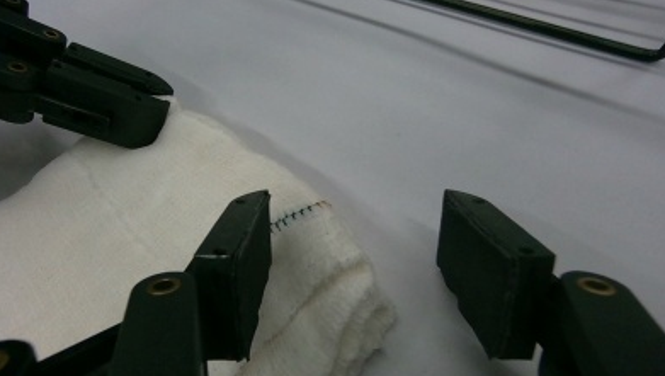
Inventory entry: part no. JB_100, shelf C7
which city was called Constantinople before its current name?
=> Istanbul
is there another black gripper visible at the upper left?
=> Yes
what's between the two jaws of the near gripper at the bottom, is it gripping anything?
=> Nothing gripped, jaws are open
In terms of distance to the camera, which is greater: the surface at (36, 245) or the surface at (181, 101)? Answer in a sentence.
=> The surface at (181, 101) is farther.
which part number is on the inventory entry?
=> JB_100
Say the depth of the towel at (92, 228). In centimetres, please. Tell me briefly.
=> 12 cm from the camera.
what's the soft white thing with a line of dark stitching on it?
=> A cloth or towel
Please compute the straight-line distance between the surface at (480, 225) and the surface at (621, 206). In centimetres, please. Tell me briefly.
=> Around 7 cm.
